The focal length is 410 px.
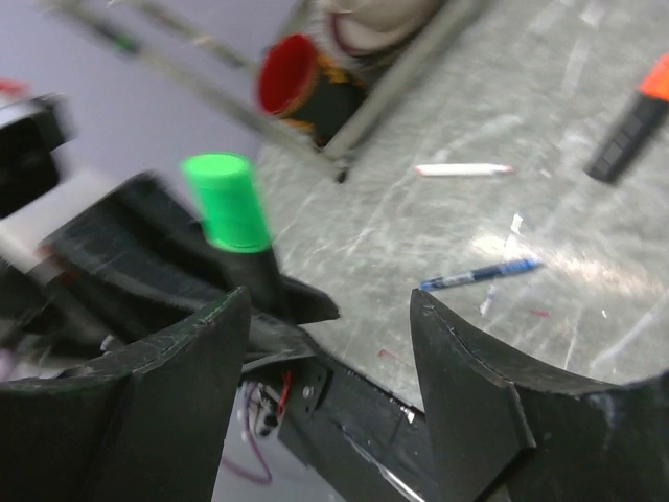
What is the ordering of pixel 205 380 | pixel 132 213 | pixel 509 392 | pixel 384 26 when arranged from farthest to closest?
pixel 384 26 → pixel 132 213 → pixel 205 380 → pixel 509 392

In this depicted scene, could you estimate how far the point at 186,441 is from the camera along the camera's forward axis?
0.09 metres

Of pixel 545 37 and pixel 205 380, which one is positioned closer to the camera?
pixel 205 380

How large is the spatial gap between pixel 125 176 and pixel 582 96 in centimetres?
62.3

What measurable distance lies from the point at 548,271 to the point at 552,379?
0.32 m

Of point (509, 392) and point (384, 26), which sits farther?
point (384, 26)

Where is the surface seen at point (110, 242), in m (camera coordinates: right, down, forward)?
(-0.105, -0.003, 0.185)

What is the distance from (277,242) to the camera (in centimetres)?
64.2

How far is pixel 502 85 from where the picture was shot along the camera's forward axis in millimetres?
438

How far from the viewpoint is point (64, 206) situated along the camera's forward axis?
0.659 ft

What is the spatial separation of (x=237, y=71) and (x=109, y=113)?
22.7cm

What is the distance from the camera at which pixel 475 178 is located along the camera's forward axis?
1.411 ft

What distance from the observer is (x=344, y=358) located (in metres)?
0.49

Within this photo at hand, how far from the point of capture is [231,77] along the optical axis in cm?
71.5

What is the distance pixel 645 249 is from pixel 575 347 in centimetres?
9.2

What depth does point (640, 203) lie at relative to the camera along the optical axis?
32.2 cm

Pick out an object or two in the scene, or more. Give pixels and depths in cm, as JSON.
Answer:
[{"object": "white-pink stick pen", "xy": [462, 170], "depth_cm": 43.9}, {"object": "blue ballpoint", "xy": [481, 274], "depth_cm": 39.1}]

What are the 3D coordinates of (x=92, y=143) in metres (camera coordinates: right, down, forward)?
(-0.371, -0.156, 0.604)
